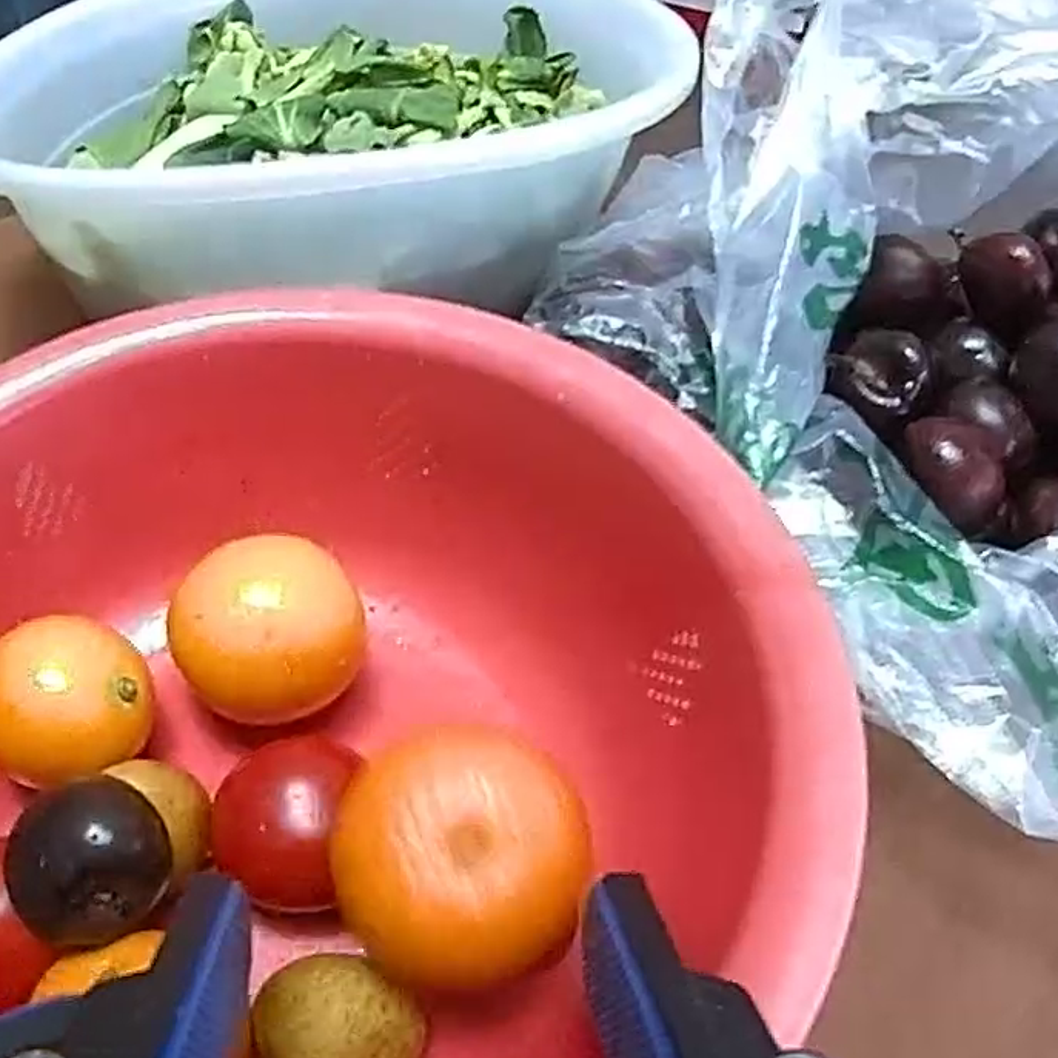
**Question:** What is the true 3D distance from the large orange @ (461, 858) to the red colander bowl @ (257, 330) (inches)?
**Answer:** 4.8 in.

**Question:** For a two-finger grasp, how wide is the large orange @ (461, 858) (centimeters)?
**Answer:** 4.0 cm.

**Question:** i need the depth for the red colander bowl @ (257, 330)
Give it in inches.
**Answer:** 7.4 in.

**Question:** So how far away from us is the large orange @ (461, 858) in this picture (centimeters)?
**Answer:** 13.0 cm.

